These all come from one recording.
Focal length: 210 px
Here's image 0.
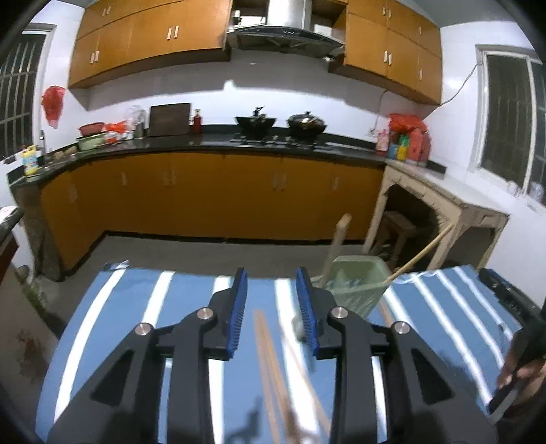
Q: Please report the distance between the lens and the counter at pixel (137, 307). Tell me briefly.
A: The depth of the counter at pixel (137, 307) is 33 cm.
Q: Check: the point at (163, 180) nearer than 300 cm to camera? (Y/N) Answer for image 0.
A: Y
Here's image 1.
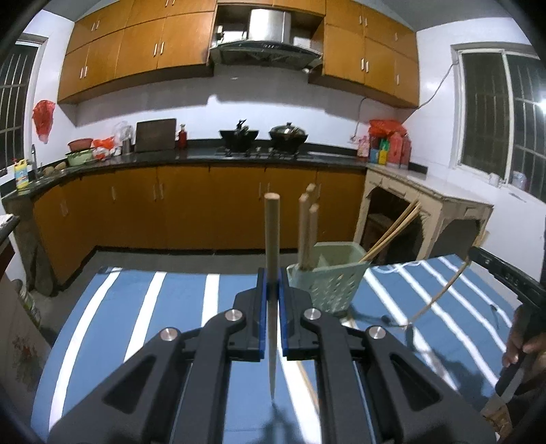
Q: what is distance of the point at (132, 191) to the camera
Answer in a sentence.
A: From the look of it, the point at (132, 191) is 126 cm from the camera.
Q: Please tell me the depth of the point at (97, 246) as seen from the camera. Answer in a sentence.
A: In this image, the depth of the point at (97, 246) is roughly 141 cm.
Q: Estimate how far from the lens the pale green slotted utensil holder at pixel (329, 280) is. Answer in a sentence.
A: The camera is separated from the pale green slotted utensil holder at pixel (329, 280) by 31 cm.
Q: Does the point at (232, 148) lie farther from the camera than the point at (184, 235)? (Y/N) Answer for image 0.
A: N
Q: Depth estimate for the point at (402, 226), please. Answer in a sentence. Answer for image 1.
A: Looking through the camera, the point at (402, 226) is about 26 cm away.
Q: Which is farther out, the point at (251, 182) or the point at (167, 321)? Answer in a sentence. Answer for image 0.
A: Between the point at (251, 182) and the point at (167, 321), the greater distance from the camera belongs to the point at (251, 182).
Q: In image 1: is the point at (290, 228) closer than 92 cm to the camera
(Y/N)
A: N
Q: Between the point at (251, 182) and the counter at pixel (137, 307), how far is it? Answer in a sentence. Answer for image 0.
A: The straight-line distance between the counter at pixel (137, 307) and the point at (251, 182) is 114 cm.
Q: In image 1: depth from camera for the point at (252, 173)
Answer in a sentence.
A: The distance from the camera to the point at (252, 173) is 137 cm.
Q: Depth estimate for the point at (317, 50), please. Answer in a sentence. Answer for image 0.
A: The range from the camera to the point at (317, 50) is 123 cm.
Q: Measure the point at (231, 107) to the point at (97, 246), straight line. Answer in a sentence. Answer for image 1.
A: The distance from the point at (231, 107) to the point at (97, 246) is 177 cm.
